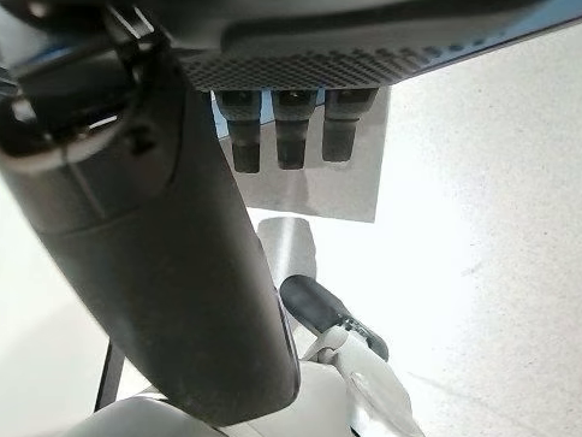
1. Along the camera's optical axis, how much farther is point column 494, row 356 than point column 137, row 405, in cm? Digits only.
49.2
2. Please tell me the depth of point column 202, row 52 as seen from the camera. (Unit: cm) Digits only.
6.2
3. What distance separates point column 440, row 335 from the camera, in cm? Digits only.
60.9
4. what is distance of point column 529, row 406 to the camera
(Unit: cm) Digits only.
57.4
5. depth from camera for point column 340, row 184
(Unit: cm) Digits only.
66.7
